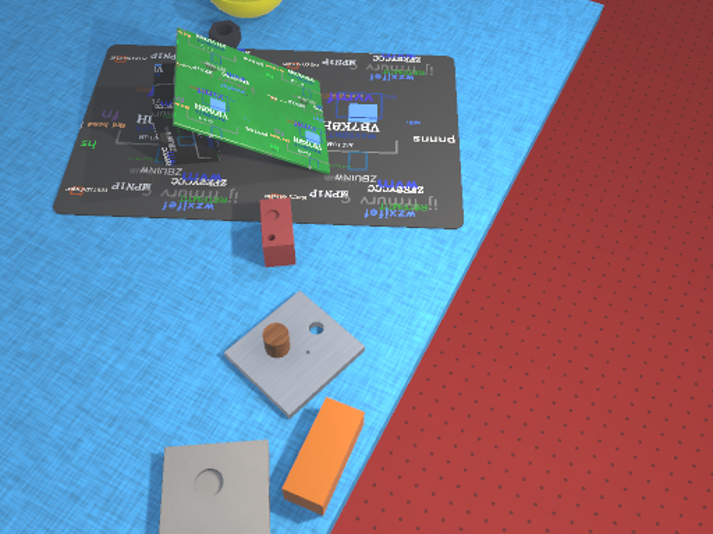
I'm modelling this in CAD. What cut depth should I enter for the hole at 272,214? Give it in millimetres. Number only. 4
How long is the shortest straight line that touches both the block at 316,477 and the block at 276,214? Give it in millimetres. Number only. 176
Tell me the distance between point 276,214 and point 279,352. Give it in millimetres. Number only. 164
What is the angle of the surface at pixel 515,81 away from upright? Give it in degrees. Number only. 90
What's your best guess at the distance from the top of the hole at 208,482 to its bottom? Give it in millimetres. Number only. 5
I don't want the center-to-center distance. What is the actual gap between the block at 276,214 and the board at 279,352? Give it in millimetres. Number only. 39
